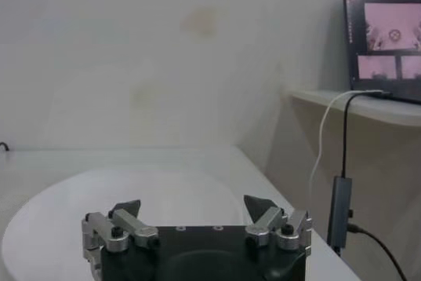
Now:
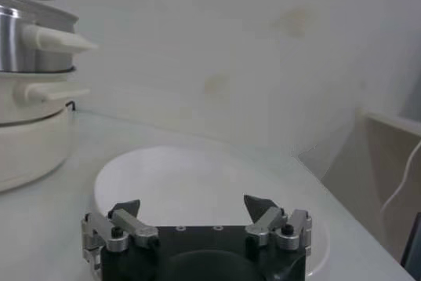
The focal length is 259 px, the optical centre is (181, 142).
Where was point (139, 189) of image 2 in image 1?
[66, 221]
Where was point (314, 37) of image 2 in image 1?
[224, 32]
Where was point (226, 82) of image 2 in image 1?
[152, 91]
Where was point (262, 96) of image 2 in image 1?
[190, 97]
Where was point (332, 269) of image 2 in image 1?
hidden
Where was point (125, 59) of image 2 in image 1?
[48, 88]
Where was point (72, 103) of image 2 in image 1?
[2, 144]
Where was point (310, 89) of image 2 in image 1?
[233, 81]
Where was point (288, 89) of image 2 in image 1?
[212, 85]
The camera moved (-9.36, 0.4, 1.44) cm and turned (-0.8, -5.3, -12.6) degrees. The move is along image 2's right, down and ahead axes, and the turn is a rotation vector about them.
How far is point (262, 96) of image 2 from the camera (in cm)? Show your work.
In image 1: (190, 97)
Lens distortion: small
With the camera's turn undone = (190, 97) rotated by (0.8, 5.3, 12.6) degrees = (224, 99)
Disparity in x = 224 - 262 = -38 px
Pixels from centre = 224 - 181 = 43 px
Depth = (focal length × move right - pixels from centre × move ahead) / disparity = (259 × (-9.36) - 43 × 1.44) / (-38) = (-2424.24 - 61.92) / (-38) = -2486.16 / (-38) = 65.4 cm
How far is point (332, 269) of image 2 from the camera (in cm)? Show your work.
In image 1: hidden, so can't triangulate
Depth by eye ≈ 29.9 cm
